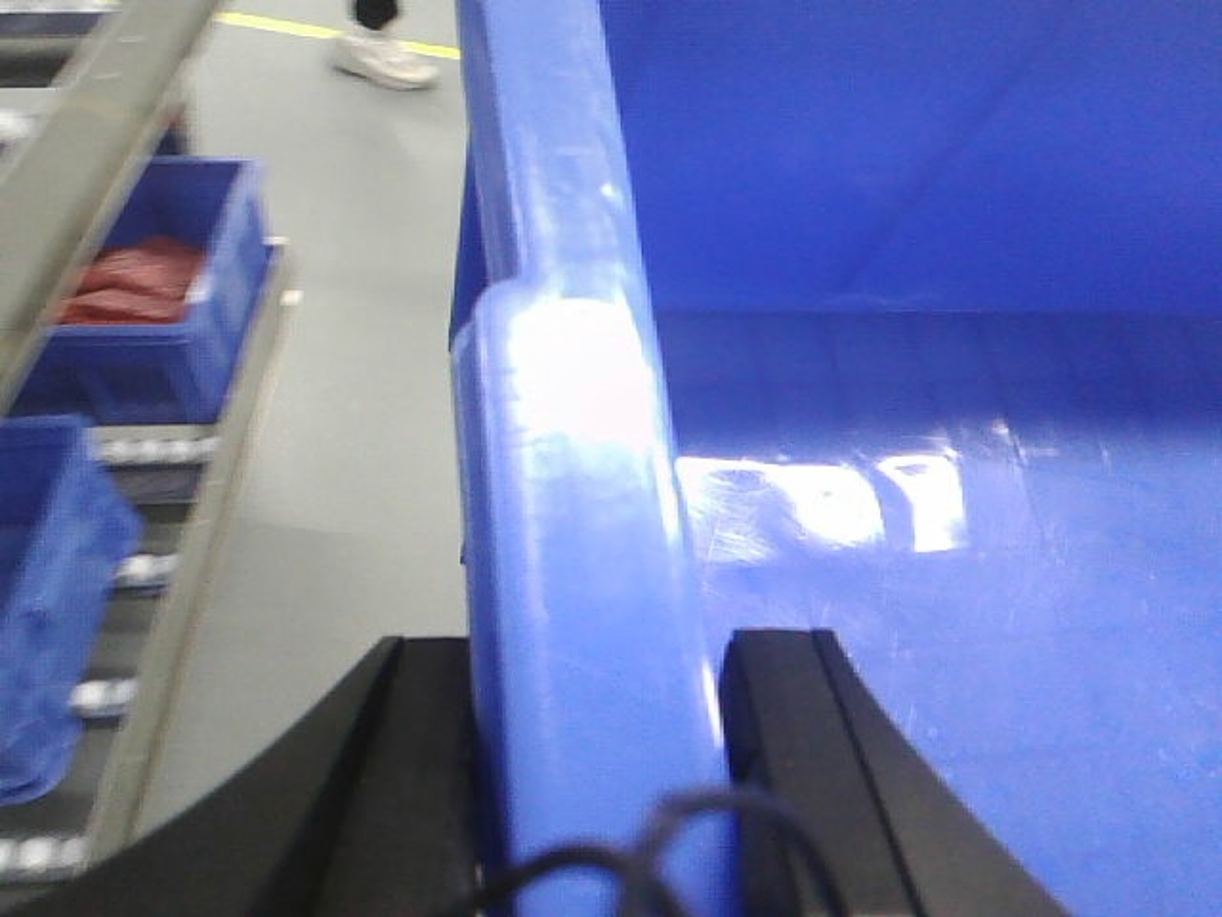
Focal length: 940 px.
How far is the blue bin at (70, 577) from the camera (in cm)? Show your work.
True size ≈ 31.3 cm
Edges: (70, 419), (70, 763)
Size in the image = 763 − 419 = 344 px
Distance from the camera = focal length × true size ÷ size in the image = 940 × 31.3 ÷ 344 = 85.5 cm
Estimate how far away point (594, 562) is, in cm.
9.9
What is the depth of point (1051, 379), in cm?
34.2
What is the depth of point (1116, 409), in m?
0.343
